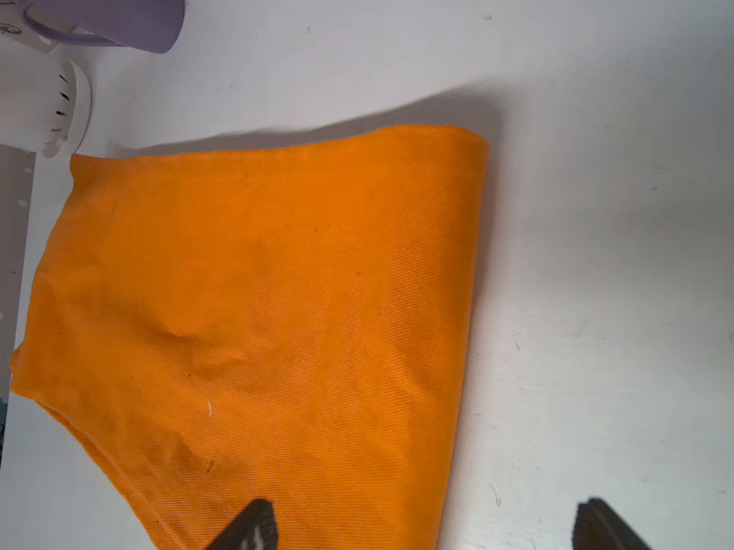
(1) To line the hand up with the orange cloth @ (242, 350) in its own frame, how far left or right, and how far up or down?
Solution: 123 millimeters left, then 69 millimeters down
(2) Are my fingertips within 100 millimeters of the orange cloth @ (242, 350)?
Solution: No
